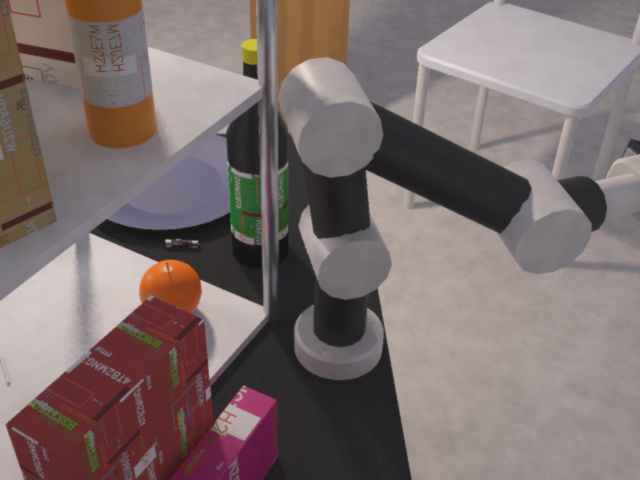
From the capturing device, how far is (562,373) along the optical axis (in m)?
1.768

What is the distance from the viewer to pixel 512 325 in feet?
6.166

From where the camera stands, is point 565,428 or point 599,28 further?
point 599,28

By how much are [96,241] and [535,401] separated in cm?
103.0

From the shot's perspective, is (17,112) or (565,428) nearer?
(17,112)

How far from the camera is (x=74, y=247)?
1.079 m

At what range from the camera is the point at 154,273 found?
0.944 meters

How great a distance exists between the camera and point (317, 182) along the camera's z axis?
77.9cm

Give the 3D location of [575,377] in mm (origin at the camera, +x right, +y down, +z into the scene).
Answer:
(555, 298, 1760)

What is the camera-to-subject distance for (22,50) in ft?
2.537

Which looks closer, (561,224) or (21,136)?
(21,136)

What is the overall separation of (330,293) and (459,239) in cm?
132.8

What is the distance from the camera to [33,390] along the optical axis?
2.914 feet

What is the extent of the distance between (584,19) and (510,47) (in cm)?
145.5

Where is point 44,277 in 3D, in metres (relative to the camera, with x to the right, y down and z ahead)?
(-0.350, 0.048, 1.031)

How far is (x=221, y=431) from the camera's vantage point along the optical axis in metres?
0.754

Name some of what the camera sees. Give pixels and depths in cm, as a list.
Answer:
- battery (182, 243): 109.6 cm

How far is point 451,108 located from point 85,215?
2158mm
